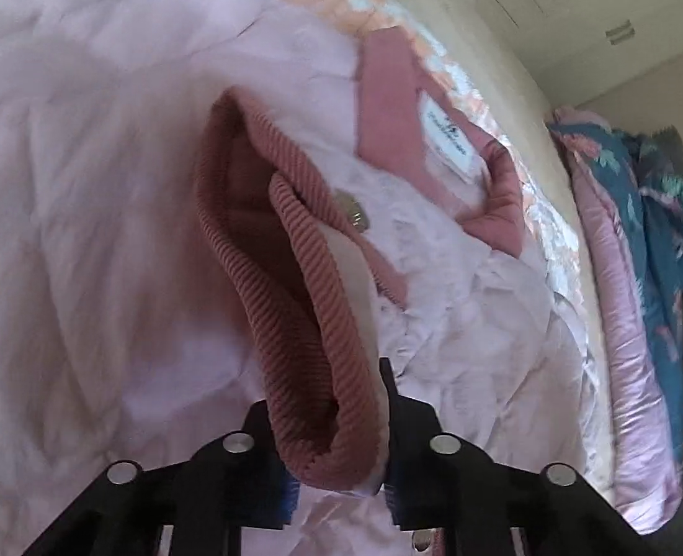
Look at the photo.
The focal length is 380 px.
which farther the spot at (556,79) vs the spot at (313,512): the spot at (556,79)
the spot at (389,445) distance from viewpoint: 80 mm
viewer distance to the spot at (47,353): 88 mm
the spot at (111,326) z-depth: 106 mm
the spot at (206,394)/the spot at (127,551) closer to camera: the spot at (127,551)
